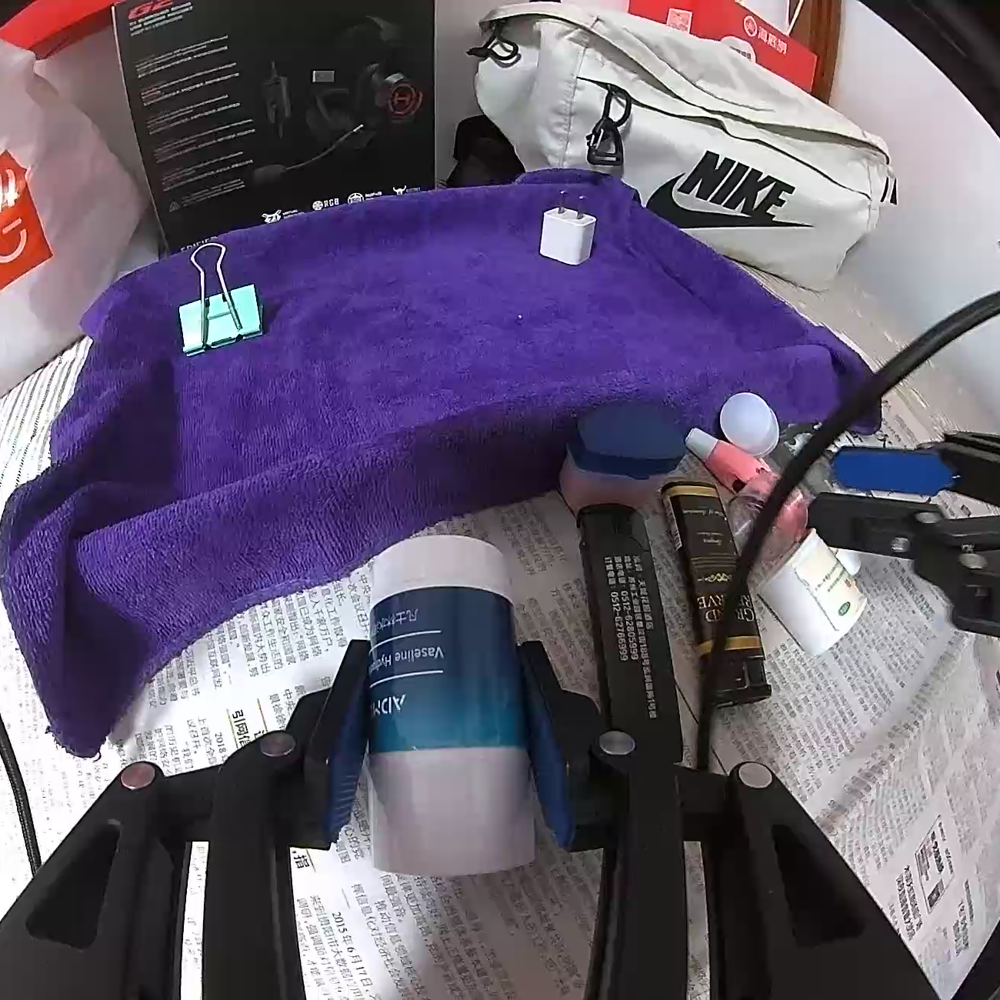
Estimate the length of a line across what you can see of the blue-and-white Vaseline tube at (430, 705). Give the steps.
Real size ≈ 3.2 cm
Edge pixels: (369, 708), (523, 702)
Apparent size = √((523 − 369)² + (708 − 702)²) = 154 px
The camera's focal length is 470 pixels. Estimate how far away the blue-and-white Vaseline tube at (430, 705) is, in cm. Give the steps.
Depth = focal length × real size ÷ apparent size = 470 × 3.2 ÷ 154 = 9.8 cm
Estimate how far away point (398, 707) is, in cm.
9.0
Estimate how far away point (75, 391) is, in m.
0.144
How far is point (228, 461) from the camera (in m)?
0.160
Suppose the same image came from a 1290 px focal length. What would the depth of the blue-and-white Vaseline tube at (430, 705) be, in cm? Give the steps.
Depth = focal length × real size ÷ apparent size = 1290 × 3.2 ÷ 154 = 26.8 cm
